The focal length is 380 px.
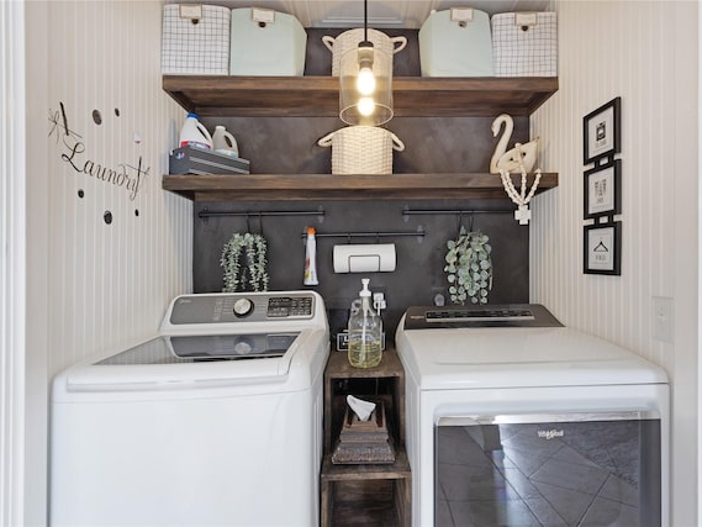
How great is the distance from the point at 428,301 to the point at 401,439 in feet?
2.64

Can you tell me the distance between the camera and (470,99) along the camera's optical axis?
6.19ft

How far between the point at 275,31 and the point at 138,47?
0.58 meters

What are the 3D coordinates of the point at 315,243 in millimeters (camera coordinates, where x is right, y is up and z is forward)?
(-186, 103, 2022)

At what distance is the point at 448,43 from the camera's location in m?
1.77

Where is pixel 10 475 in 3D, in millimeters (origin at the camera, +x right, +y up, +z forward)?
(-782, -488, 908)

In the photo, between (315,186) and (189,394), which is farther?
(315,186)

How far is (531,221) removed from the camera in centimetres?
205

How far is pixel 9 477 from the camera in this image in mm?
906

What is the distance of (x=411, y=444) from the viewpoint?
1307 mm

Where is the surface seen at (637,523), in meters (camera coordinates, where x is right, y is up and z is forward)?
(0.85, -0.77, 1.11)

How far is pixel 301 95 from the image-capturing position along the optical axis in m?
1.84

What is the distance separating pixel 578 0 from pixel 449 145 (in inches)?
30.9

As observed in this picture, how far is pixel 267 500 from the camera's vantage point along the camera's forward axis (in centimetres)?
102

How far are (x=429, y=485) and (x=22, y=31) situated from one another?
1583mm

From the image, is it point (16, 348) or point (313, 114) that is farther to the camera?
point (313, 114)

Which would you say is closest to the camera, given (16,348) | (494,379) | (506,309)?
(16,348)

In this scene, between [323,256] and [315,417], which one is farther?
[323,256]

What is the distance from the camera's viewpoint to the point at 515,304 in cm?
191

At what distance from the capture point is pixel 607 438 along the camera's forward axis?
1109mm

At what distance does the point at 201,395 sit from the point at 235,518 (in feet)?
1.10

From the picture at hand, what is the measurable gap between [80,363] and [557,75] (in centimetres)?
216

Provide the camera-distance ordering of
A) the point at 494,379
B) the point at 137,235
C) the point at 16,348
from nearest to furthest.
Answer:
the point at 16,348, the point at 494,379, the point at 137,235
